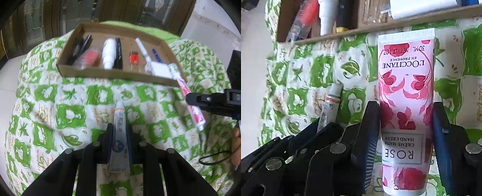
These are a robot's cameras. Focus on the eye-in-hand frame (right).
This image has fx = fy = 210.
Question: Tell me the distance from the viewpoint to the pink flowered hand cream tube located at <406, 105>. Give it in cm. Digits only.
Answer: 11.2

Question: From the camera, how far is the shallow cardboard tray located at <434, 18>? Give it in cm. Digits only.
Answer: 14.8

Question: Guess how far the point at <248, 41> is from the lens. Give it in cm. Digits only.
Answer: 222.9

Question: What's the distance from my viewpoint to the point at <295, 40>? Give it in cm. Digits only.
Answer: 24.8

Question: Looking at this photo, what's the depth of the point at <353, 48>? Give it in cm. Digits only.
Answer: 22.1

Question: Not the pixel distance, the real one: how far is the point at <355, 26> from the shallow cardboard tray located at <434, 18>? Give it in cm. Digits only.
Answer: 9.9

